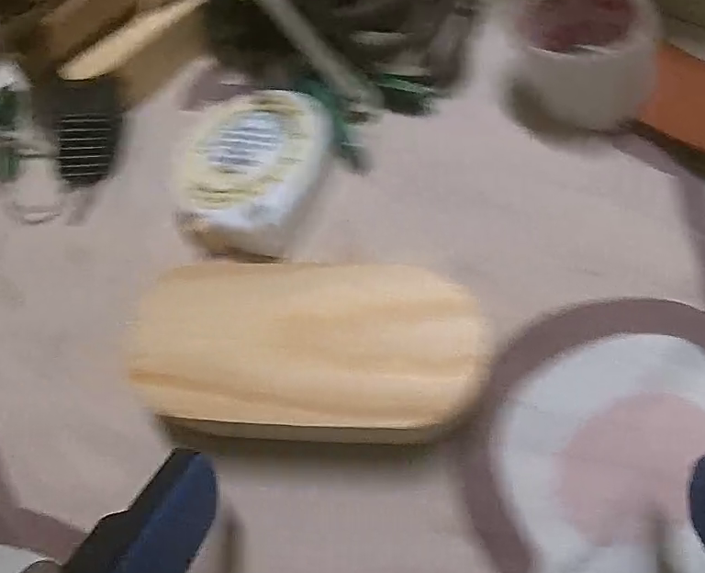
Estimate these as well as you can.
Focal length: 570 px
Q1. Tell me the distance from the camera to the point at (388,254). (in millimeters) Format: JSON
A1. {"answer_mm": 149}

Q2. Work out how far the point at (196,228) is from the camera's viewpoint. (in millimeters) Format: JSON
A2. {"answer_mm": 159}

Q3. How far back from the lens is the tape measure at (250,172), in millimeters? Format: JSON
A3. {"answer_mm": 155}

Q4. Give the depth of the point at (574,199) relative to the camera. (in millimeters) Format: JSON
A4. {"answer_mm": 147}

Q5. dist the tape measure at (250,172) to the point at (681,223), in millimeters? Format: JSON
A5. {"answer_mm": 122}

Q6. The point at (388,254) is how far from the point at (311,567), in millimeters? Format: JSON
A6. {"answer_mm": 81}

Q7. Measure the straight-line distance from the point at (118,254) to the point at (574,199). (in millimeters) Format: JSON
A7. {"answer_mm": 136}

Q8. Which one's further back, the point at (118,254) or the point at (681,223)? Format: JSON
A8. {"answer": "point at (118,254)"}

